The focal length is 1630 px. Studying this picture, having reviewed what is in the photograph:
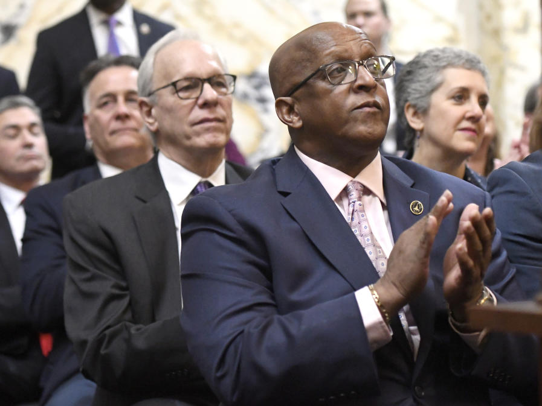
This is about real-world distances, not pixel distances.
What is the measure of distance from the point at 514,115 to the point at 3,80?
3.43 m

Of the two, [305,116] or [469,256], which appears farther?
[305,116]

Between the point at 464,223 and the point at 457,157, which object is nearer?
the point at 464,223

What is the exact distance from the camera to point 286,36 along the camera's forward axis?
410 inches

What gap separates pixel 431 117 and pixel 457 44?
14.3 feet

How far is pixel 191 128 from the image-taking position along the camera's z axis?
567 cm

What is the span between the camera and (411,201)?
4.12 metres

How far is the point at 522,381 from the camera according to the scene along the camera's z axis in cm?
383

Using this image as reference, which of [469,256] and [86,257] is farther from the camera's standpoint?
[86,257]

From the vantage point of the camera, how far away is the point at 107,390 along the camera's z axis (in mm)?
4824

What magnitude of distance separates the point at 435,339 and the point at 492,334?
147 millimetres

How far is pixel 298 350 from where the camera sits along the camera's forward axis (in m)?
3.48

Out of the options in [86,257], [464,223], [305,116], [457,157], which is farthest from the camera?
[457,157]

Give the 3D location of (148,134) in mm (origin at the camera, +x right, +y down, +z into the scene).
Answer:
(-471, -266, 6302)

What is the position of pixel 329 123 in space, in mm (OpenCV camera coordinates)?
(144, -196, 4056)

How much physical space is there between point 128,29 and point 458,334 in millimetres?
4844

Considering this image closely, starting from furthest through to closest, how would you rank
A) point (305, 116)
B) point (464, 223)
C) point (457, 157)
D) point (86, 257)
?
point (457, 157)
point (86, 257)
point (305, 116)
point (464, 223)

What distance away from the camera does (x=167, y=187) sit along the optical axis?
5.53 metres

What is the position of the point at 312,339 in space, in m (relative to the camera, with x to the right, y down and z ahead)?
(0.09, 0.29, 3.49)

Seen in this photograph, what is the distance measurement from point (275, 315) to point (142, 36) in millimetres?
4812

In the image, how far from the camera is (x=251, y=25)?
1034 centimetres

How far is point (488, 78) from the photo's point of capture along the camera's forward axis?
253 inches

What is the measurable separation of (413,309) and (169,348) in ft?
3.34
